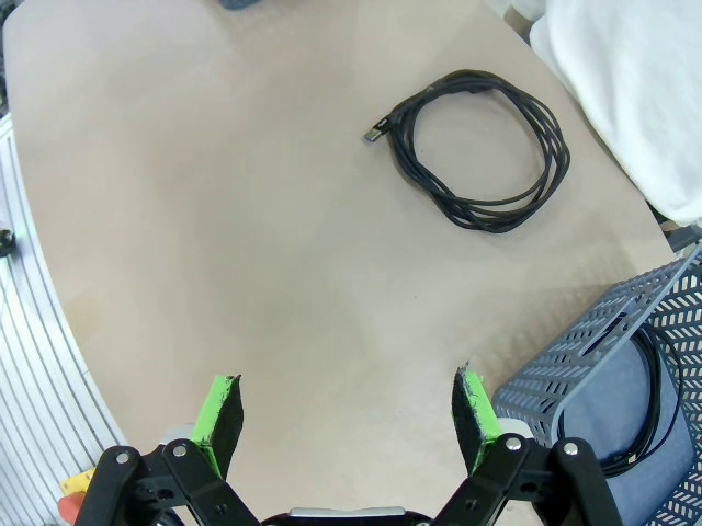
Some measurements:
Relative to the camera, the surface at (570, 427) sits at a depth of 0.32 m.
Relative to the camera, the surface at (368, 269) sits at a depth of 0.34 m.
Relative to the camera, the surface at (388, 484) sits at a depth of 0.31 m.
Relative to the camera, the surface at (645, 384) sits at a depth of 0.33 m.
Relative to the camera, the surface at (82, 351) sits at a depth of 0.32 m.
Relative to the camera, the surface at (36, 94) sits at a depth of 0.36 m.
